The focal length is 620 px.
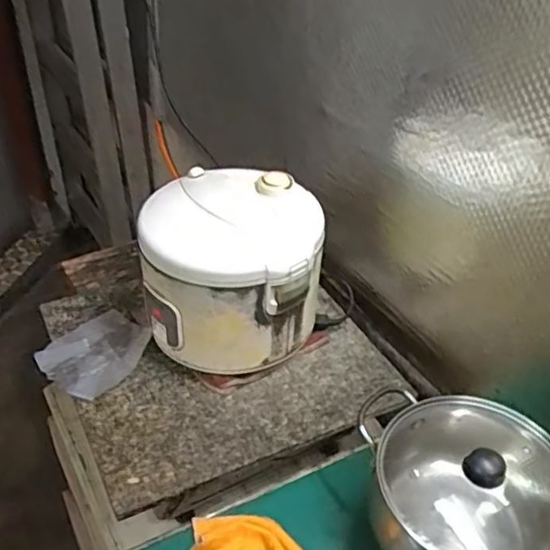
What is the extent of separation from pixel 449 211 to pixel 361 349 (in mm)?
270

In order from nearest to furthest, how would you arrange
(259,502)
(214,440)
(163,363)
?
(259,502) < (214,440) < (163,363)

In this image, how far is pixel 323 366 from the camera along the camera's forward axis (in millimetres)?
967

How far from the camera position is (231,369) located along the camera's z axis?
90.2cm

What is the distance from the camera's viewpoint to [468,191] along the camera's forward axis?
0.813m

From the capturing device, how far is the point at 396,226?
0.988 m

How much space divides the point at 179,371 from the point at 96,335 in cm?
16.3

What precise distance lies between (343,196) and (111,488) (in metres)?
0.564

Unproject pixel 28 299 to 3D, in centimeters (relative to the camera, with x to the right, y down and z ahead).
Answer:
(-87.7, 8.8, 219.5)

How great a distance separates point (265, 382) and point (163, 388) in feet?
0.506

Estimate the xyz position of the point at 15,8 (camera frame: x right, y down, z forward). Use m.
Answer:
(-0.741, -0.756, 1.833)

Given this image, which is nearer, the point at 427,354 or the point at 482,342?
the point at 482,342

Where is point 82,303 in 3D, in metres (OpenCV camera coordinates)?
(-0.333, 0.051, 1.071)

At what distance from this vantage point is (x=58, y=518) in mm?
1522

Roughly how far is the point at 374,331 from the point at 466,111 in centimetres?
41.0

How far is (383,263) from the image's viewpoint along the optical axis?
3.453ft

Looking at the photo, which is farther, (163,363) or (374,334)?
(374,334)

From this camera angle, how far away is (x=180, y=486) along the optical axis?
2.588 feet

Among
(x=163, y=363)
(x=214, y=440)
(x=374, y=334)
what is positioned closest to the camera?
(x=214, y=440)

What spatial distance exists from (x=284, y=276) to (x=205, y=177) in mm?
197

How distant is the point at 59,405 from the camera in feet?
3.550

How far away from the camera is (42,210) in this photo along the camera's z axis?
7.374ft

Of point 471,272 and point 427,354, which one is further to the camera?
point 427,354
